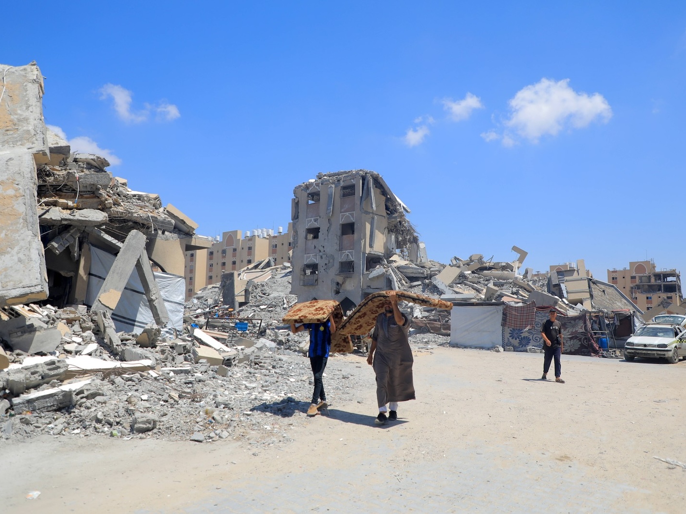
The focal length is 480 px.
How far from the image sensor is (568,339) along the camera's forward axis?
67.9 ft

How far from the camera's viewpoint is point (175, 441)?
5.59 meters

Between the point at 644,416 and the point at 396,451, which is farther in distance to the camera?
the point at 644,416

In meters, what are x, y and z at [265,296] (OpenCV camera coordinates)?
(-6.77, 3.47, 42.39)

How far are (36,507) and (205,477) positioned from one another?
1.32 m

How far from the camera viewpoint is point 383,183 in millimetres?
35677

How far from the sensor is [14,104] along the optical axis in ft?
32.8

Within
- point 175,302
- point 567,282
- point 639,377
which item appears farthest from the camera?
point 567,282

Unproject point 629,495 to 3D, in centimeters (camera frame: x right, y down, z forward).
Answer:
(241, 201, 401)

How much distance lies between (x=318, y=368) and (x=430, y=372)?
700 cm

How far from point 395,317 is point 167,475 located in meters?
3.42

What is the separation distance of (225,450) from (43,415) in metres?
2.42

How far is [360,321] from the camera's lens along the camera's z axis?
23.9 feet

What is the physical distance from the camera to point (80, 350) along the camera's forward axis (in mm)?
8286

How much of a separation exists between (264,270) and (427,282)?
2768 cm

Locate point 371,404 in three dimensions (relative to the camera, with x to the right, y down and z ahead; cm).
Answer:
(49, 249, 813)

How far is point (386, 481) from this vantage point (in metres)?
4.36

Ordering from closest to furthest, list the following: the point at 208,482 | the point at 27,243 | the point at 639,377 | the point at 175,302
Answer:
the point at 208,482 < the point at 27,243 < the point at 639,377 < the point at 175,302

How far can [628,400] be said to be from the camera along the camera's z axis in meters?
8.59

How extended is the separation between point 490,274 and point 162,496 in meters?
35.5

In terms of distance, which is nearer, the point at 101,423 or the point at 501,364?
the point at 101,423

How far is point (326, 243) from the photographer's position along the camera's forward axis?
36178mm
